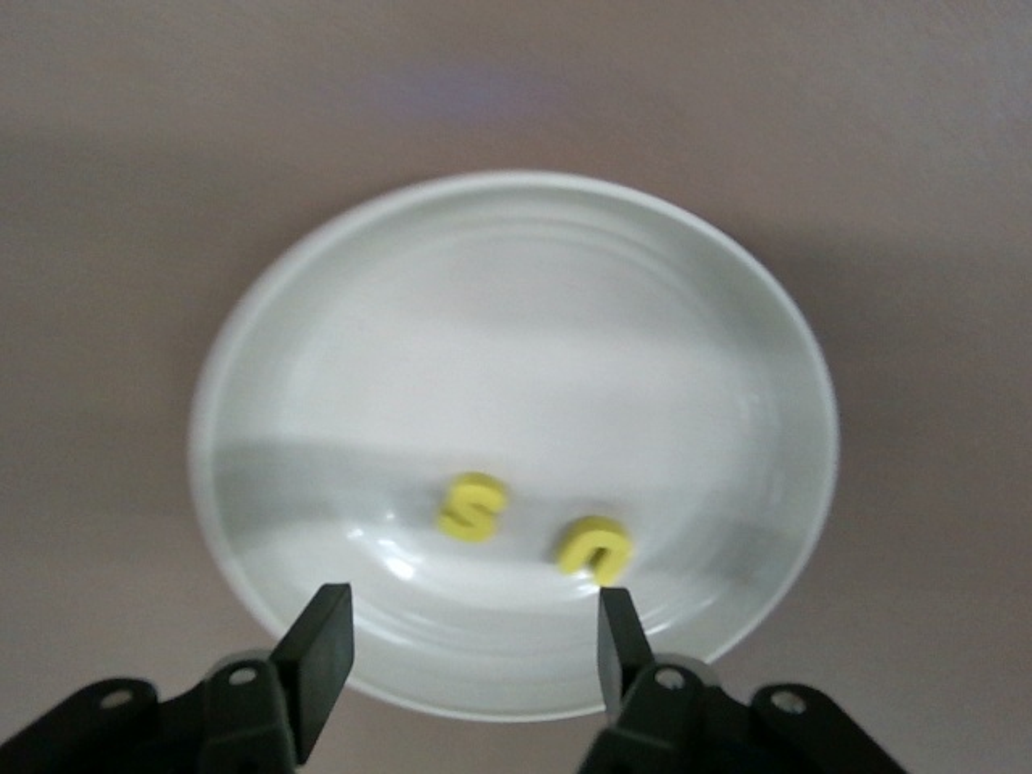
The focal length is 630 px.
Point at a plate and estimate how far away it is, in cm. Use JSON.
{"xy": [553, 334], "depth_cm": 19.3}
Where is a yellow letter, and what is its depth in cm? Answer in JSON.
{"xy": [474, 500], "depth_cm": 21.1}
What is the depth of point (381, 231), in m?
0.169
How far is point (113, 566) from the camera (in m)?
0.234
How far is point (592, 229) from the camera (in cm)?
17.6
